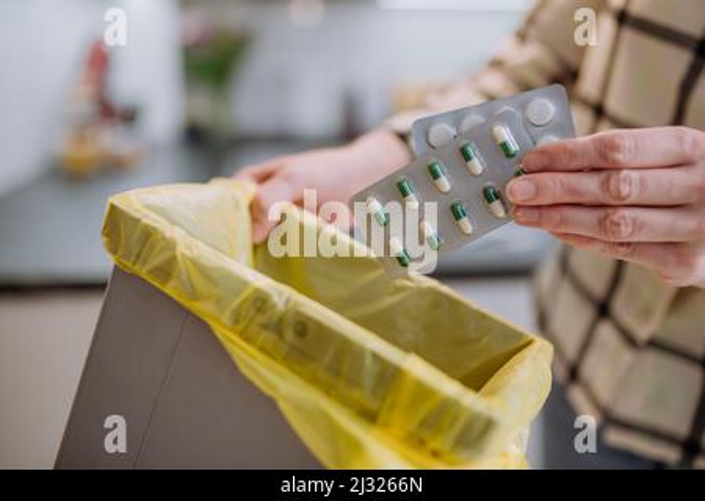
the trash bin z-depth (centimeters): 64
